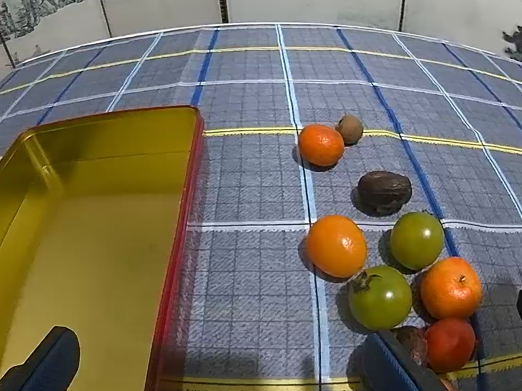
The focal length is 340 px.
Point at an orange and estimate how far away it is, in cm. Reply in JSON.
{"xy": [335, 239], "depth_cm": 18.3}
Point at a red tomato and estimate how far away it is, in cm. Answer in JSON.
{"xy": [451, 340], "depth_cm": 13.9}
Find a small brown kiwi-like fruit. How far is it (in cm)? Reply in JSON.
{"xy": [350, 126], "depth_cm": 26.4}
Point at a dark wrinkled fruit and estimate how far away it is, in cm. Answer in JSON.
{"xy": [383, 193], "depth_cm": 20.7}
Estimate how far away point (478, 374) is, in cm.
14.3
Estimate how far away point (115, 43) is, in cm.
53.0
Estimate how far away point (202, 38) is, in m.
0.48
